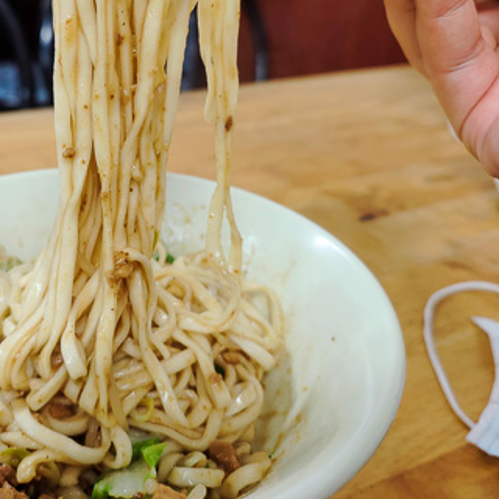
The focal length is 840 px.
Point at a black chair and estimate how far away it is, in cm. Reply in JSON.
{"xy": [192, 61], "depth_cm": 138.8}
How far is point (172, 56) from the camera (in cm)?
64.5
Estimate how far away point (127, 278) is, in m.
0.66
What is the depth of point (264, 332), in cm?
70.2
